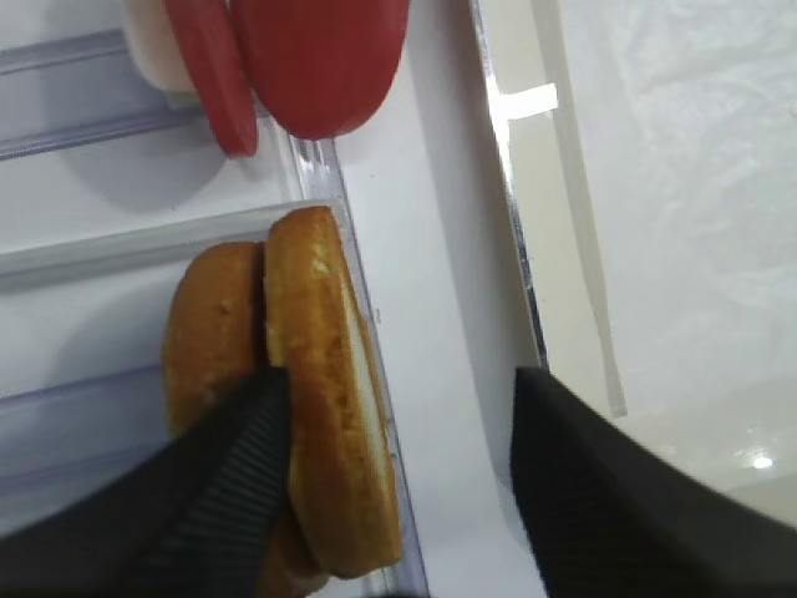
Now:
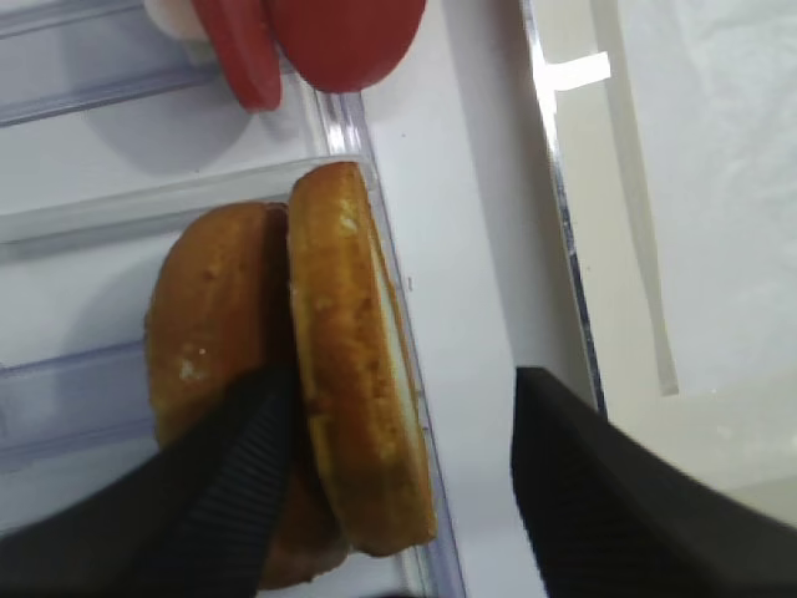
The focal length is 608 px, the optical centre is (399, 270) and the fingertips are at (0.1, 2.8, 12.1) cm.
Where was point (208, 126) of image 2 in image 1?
[184, 167]
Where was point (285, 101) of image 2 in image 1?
[261, 144]
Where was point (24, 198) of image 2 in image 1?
out of view
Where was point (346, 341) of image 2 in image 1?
[318, 378]
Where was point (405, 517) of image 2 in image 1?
[371, 541]
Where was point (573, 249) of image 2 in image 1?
[530, 284]
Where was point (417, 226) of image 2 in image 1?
[386, 261]
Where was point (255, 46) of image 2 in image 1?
[237, 95]
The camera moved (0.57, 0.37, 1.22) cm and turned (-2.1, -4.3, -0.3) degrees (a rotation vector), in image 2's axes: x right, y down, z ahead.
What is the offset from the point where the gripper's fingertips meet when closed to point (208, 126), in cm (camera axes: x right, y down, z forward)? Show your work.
Same point in image 1: (184, 167)
Lens distortion: small
With the camera's turn undone = (184, 167) rotated by (2.1, 4.3, 0.3) degrees = (233, 146)
Shift in x = 233 − 208 = 25 px
Pixels from centre = 233 − 399 = -166 px
Depth = (focal length × move right − pixels from centre × move ahead) ÷ shift = (608 × 0.57 − (-166) × 1.22) ÷ 25 = (346.56 − (-202.52)) ÷ 25 = 549.08 ÷ 25 = 22.0 cm
Right of the camera = (x − centre x) × depth ÷ focal length = (208 − 399) × 22.0 ÷ 608 = -6.9 cm
Down from the camera = (y − centre y) × depth ÷ focal length = (126 − 270) × 22.0 ÷ 608 = -5.2 cm
Offset = (right, down, depth) − fingertips = (-6.9, -5.2, 22.0) − (0.1, 2.8, 12.1) = (-7.0, -8.0, 9.9) cm
Would closing now pinch that exact spot? no
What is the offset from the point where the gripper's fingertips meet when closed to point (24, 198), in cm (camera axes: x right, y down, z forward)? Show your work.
Same point in image 1: out of view, so can't triangulate
Estimated depth ≈ 21.3 cm
Right of the camera = (x − centre x) × depth ÷ focal length = (24 − 399) × 21.3 ÷ 608 = -13.1 cm
Down from the camera = (y − centre y) × depth ÷ focal length = (198 − 270) × 21.3 ÷ 608 = -2.5 cm
Offset = (right, down, depth) − fingertips = (-13.1, -2.5, 21.3) − (0.1, 2.8, 12.1) = (-13.2, -5.3, 9.2) cm
Would closing now pinch that exact spot? no
